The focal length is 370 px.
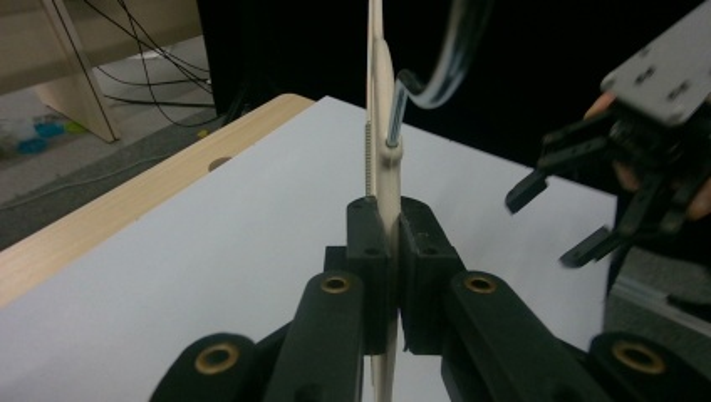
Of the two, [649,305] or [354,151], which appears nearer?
[354,151]

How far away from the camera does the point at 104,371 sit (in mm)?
306

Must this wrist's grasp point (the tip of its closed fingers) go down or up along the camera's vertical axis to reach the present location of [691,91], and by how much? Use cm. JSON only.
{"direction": "up", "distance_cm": 7.2}

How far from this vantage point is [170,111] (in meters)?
1.799

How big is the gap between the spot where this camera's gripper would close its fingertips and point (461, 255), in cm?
33.5

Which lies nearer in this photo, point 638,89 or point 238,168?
point 638,89

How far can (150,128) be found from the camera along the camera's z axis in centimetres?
168.6

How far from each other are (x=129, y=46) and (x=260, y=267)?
150.5 centimetres

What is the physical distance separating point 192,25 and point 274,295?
1.655 meters

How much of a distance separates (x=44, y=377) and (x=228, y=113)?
4.249 ft

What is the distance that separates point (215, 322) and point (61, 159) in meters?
1.598

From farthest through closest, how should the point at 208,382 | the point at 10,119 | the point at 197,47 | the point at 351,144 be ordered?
the point at 197,47 → the point at 10,119 → the point at 351,144 → the point at 208,382

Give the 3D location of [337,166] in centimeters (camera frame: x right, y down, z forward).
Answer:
(-2.6, -5.0, 52.7)

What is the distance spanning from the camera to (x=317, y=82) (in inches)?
50.96

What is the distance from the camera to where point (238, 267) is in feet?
1.286

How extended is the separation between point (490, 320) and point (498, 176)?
512mm

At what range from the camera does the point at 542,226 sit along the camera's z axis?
46.5cm

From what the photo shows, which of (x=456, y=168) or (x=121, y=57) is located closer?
(x=456, y=168)

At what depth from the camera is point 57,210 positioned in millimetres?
1292

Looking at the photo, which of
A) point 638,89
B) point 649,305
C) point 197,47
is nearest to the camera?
point 638,89

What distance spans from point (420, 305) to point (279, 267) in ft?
1.095

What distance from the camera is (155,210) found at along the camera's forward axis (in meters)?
0.443

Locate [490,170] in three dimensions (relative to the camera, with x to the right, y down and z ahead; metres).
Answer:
(0.202, -0.047, 0.545)

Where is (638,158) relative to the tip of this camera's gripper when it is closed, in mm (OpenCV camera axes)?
(191, -38, 143)

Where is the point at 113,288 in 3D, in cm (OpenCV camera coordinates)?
(-24.4, 8.8, 36.3)

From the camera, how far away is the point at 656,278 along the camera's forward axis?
122.7 cm

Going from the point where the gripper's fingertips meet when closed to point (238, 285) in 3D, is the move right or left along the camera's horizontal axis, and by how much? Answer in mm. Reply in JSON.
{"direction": "left", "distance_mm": 130}
